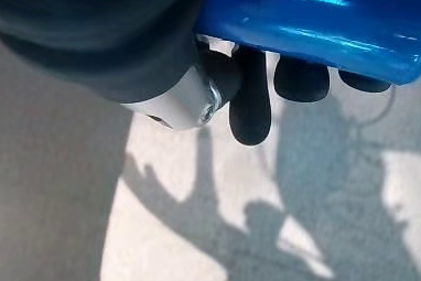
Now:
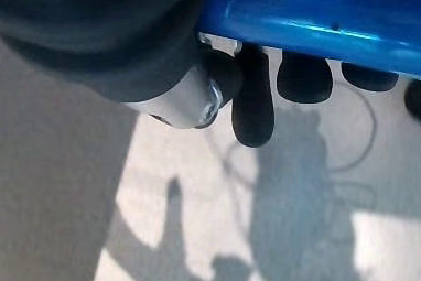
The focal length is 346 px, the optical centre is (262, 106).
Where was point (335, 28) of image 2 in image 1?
moved
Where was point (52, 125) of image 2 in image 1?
hidden
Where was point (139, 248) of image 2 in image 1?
[153, 183]
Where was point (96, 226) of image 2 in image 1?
[110, 162]
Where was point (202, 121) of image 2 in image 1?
on the gripper
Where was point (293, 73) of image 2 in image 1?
on the gripper
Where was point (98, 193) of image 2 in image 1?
[111, 130]
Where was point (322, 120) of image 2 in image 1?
hidden
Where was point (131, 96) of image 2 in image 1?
on the gripper
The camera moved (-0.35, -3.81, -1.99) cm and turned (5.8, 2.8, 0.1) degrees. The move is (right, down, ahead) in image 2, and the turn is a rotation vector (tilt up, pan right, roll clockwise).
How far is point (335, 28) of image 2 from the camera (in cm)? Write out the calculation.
Match in image 1: it moved, so can't triangulate
Depth by eye ≈ 8.3 cm
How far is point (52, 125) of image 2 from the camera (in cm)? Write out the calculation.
Match in image 1: hidden, so can't triangulate
Depth by eye ≈ 49.8 cm
